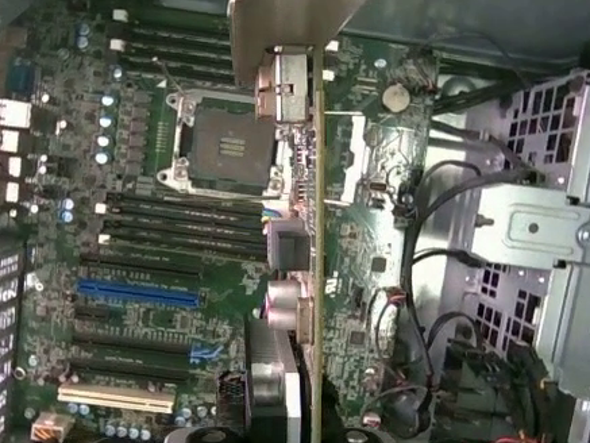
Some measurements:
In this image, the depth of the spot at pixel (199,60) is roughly thirty-eight centimetres.
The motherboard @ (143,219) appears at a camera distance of thirty-eight centimetres.
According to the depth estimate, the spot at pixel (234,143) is thirty-nine centimetres from the camera.
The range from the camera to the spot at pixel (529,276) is thirty-six centimetres.
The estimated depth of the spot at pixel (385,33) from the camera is thirty-eight centimetres.
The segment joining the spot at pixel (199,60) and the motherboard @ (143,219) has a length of twelve centimetres.
